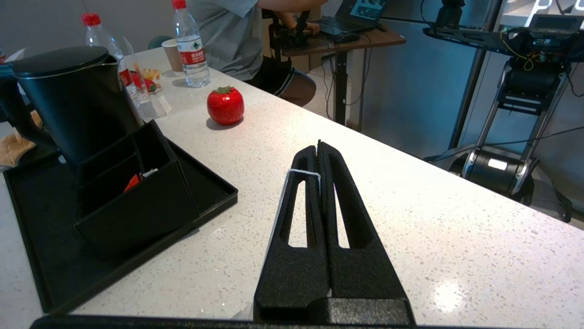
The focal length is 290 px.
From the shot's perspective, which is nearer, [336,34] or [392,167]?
[392,167]

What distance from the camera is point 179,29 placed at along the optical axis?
0.746 m

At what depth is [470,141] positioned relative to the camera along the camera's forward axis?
145.9 centimetres

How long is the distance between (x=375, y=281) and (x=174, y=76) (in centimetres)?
95.1

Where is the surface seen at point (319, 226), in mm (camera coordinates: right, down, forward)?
(8, 18, 87)

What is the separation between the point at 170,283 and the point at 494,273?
35.2 centimetres

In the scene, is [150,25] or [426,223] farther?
[150,25]

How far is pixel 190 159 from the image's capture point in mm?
496

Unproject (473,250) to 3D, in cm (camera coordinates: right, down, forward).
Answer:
(20.3, 9.5, 32.7)

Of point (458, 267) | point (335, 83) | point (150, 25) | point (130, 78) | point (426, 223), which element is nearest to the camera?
point (458, 267)

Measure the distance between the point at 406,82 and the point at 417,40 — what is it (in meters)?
0.224

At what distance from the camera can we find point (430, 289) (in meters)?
0.297

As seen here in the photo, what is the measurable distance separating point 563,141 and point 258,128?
131.1cm

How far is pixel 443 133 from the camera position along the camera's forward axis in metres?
1.538

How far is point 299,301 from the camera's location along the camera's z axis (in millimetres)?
66

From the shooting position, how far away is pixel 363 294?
6.7 cm

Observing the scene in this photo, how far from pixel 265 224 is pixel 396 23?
1457mm

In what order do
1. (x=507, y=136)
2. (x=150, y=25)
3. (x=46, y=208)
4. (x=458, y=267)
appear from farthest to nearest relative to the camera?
(x=150, y=25), (x=507, y=136), (x=46, y=208), (x=458, y=267)

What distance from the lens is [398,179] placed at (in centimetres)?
43.3

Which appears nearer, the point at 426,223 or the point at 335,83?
the point at 426,223

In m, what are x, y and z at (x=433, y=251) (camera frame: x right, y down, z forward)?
(0.160, 0.097, 0.332)

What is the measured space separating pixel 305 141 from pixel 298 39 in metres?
0.855

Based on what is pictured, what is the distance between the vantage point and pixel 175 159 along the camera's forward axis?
1.104ft
